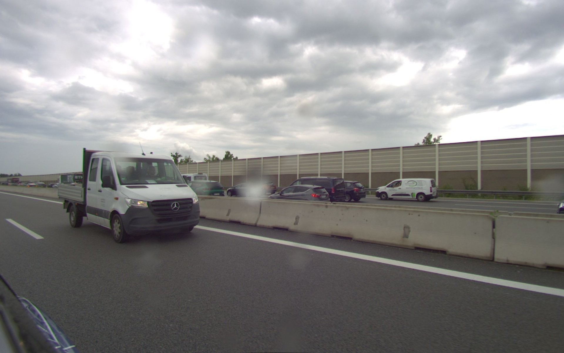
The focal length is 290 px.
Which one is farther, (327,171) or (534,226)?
(327,171)

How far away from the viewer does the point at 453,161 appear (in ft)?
107

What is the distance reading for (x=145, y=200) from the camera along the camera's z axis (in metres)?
9.43

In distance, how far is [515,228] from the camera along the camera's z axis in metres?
5.13

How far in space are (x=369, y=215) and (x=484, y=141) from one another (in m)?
31.1

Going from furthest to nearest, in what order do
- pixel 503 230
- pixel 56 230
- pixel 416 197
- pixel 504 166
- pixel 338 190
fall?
1. pixel 504 166
2. pixel 416 197
3. pixel 338 190
4. pixel 56 230
5. pixel 503 230

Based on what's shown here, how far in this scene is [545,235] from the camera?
4.85 metres

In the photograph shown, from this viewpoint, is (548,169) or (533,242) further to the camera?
(548,169)

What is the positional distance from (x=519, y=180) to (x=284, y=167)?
98.9 ft

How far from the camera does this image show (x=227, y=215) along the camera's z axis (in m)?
10.2

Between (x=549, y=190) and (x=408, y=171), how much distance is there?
13573mm

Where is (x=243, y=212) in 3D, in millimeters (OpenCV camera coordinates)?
(-1121, 1201, 9730)

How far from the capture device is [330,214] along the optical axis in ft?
24.9

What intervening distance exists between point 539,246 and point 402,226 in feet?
7.24

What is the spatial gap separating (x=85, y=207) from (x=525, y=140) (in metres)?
36.0

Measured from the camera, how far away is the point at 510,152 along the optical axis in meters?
29.2

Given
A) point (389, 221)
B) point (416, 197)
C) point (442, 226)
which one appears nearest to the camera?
point (442, 226)

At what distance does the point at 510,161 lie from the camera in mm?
29204

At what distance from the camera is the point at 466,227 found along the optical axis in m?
5.59

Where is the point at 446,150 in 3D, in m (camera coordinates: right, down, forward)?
(19.04, -2.71, 33.00)

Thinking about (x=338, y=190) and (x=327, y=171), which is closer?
(x=338, y=190)

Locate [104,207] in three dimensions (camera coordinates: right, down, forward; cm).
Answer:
(-507, 90, 859)

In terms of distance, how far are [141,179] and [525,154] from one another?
34121mm
